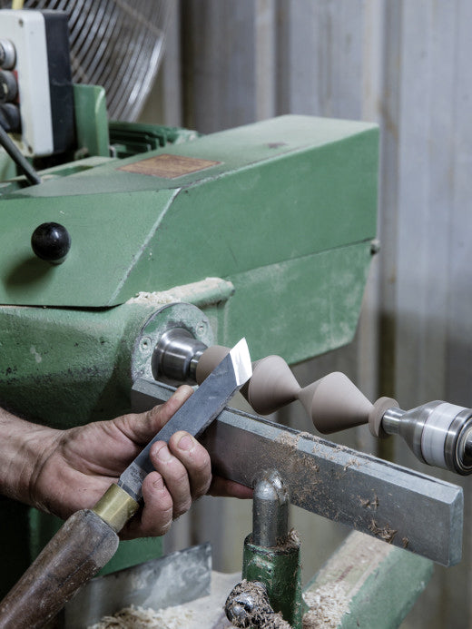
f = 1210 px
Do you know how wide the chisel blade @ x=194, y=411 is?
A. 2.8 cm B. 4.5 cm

A. 2.8 cm

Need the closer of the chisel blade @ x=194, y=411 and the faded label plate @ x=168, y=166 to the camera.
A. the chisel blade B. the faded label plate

A. the chisel blade

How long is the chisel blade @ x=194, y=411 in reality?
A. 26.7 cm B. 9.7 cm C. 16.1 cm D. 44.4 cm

C. 16.1 cm

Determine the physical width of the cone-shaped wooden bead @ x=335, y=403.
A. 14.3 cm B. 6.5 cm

B. 6.5 cm

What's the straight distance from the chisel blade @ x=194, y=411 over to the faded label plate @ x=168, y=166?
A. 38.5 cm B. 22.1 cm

A. 38.5 cm

